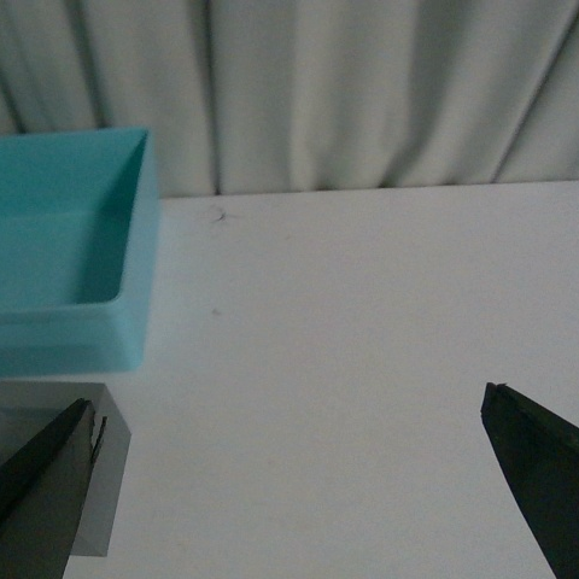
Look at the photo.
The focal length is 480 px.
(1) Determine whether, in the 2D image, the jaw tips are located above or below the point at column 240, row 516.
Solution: Above
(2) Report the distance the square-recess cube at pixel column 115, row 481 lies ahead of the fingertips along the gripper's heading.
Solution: 16.0 cm
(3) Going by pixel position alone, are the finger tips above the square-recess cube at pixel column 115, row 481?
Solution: Yes
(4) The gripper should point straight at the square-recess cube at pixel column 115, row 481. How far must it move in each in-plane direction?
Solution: Left: 9.3 cm / down: 22.6 cm
